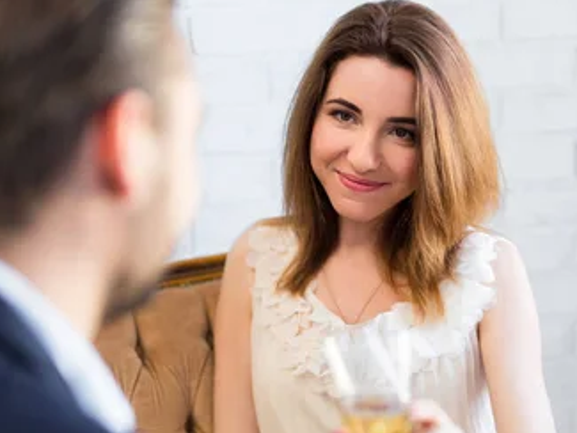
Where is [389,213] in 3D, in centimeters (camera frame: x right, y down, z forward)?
(15, 0, 207)

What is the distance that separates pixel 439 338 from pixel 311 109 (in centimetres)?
38

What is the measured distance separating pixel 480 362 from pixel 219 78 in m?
0.76

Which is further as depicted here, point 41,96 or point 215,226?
point 215,226

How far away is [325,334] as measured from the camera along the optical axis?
202 centimetres

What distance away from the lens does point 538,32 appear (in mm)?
2739

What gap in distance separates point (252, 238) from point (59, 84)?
4.22 feet

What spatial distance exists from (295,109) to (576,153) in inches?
37.9

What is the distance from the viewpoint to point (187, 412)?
215cm

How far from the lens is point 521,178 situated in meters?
2.77

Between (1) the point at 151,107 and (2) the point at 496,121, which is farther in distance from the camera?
(2) the point at 496,121

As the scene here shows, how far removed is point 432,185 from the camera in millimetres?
1935

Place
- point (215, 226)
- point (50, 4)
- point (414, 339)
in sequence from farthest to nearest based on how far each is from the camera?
point (215, 226) → point (414, 339) → point (50, 4)

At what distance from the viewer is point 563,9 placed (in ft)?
9.04

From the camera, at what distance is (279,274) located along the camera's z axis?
210cm

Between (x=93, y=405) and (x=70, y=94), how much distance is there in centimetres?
21

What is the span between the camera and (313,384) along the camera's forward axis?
79.1 inches

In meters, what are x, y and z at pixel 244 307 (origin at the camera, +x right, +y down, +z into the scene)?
(-0.07, 0.14, 2.11)

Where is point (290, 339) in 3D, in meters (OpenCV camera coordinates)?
(0.00, 0.18, 2.03)

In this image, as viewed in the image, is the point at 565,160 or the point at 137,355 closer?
the point at 137,355

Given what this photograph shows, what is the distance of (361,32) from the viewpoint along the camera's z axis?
6.47ft

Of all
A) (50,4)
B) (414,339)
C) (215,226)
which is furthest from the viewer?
(215,226)

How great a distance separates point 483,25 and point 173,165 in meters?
1.83
